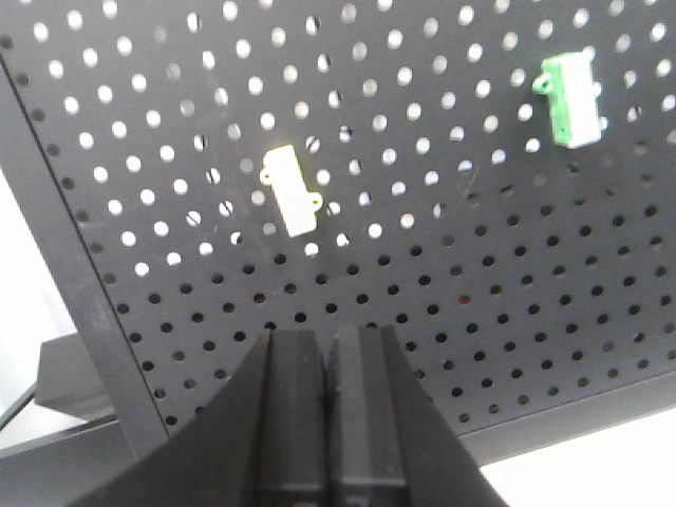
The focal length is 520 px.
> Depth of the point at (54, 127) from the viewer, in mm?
227 mm
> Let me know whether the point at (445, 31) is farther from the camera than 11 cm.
yes
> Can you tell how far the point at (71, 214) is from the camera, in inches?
9.3 in
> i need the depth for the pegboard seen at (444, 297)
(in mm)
253 mm
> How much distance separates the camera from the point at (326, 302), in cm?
25.1 cm
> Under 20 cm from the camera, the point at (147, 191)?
no
